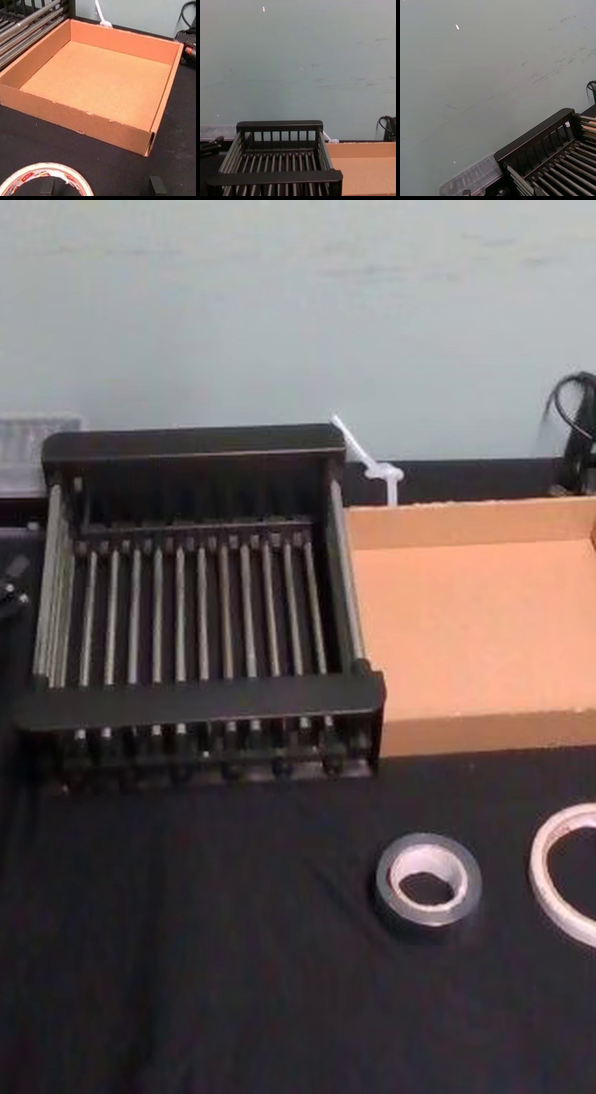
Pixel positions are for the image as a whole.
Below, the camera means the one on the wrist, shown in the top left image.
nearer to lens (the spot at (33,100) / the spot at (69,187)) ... the spot at (69,187)
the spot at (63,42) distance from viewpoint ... 41.4 centimetres
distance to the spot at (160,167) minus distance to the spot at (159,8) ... -21.2 centimetres
